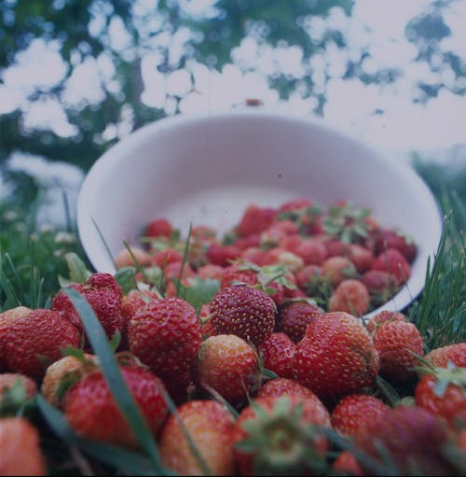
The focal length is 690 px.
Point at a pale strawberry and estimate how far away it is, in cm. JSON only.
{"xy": [335, 357], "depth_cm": 26.9}
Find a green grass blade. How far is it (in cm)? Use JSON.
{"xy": [114, 376], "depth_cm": 23.6}
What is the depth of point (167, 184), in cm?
53.0
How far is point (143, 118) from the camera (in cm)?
69.3
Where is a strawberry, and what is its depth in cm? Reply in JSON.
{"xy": [105, 410], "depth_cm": 23.3}
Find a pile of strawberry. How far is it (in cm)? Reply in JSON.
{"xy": [286, 255], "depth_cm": 43.9}
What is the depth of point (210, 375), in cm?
26.6
